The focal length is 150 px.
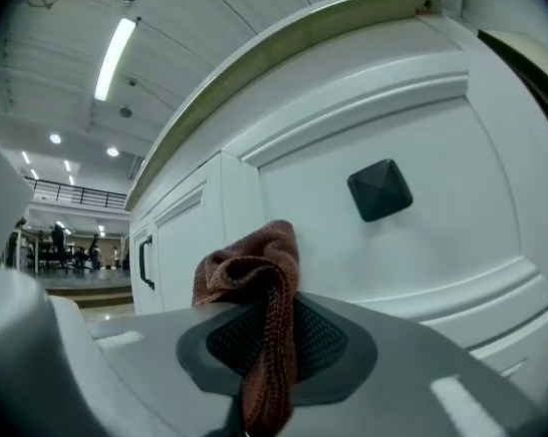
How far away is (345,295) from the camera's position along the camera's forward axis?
9.3 cm

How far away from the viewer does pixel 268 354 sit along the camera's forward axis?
0.083 m

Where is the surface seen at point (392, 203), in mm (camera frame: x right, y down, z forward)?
(64, -8, 68)

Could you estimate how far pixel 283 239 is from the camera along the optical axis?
4.28 inches

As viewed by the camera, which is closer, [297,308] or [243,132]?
[297,308]

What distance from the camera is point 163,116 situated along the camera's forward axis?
2.051 meters

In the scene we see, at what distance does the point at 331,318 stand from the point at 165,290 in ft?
1.086

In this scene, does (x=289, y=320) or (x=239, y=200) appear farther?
(x=239, y=200)

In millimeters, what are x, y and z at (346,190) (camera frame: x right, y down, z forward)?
(52, -20, 100)

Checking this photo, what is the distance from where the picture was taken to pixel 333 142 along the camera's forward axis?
0.107 meters

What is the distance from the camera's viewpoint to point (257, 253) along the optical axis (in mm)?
105

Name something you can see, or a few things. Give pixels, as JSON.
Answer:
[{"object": "white panelled ceiling", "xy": [195, 18]}, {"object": "long strip light", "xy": [116, 56]}]

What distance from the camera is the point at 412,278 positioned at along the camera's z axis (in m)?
0.071

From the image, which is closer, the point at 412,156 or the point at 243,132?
the point at 412,156

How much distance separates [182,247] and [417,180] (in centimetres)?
29.1

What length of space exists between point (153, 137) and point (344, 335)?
3633 mm

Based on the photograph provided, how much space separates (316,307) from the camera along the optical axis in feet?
0.265

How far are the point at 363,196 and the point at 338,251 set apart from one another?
0.042 meters
